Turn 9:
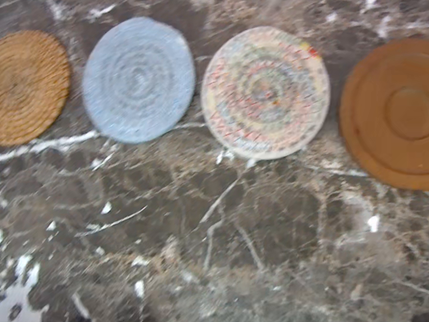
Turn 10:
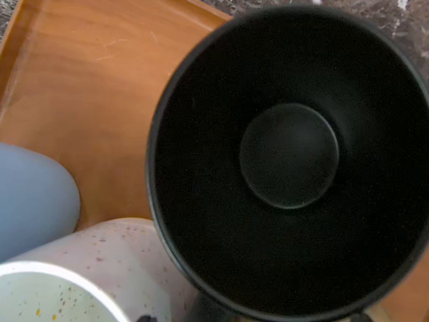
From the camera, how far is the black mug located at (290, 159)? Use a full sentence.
The distance between the lens and the black mug located at (290, 159) is 6.8in.
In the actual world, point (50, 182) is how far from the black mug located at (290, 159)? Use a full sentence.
In the real scene, point (50, 182) and the black mug located at (290, 159) are separated by 5.4in, point to point.
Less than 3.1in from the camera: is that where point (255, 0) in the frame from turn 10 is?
No.
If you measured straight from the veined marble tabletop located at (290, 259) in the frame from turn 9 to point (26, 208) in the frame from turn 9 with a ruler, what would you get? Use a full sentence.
The veined marble tabletop located at (290, 259) in the frame from turn 9 and point (26, 208) in the frame from turn 9 sit about 9.2in from each other.
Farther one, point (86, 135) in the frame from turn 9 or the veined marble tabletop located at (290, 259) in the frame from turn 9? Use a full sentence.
Of point (86, 135) in the frame from turn 9 and the veined marble tabletop located at (290, 259) in the frame from turn 9, the more remote from the camera is point (86, 135) in the frame from turn 9.
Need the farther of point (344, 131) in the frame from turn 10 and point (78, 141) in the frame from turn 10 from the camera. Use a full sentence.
Of the pair point (344, 131) in the frame from turn 10 and point (78, 141) in the frame from turn 10, the one farther out is point (78, 141) in the frame from turn 10.
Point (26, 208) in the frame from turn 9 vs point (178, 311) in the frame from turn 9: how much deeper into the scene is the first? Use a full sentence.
Along the optical axis, point (26, 208) in the frame from turn 9 lies beyond point (178, 311) in the frame from turn 9 by 1.9in.
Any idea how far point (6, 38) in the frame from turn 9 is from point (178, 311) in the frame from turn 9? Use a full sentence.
The 3D distance between point (6, 38) in the frame from turn 9 and point (178, 311) in the frame from turn 9 comes to 11.6in.
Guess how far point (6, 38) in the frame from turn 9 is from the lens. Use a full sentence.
Point (6, 38) in the frame from turn 9 has a depth from the camera of 13.3in.
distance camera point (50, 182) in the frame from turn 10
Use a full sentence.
From where the picture was taken, point (50, 182) in the frame from turn 10 is about 7.7in away.
